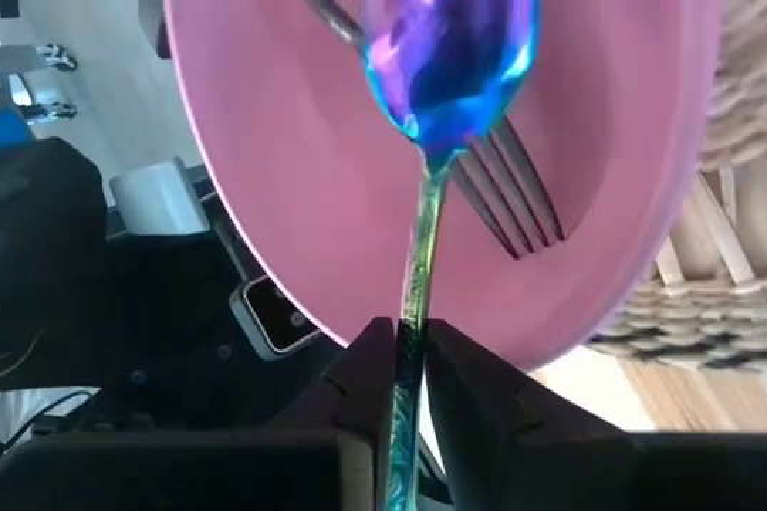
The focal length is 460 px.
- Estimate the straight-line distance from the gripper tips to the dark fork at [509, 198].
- 2.3 inches
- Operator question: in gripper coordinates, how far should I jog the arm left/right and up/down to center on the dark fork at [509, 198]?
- 1.3 inches right; 1.0 inches up
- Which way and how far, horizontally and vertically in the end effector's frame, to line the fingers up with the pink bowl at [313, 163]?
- 1.2 inches left; 1.2 inches up
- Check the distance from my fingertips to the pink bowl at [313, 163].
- 3.3 inches
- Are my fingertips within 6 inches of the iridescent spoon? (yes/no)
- yes
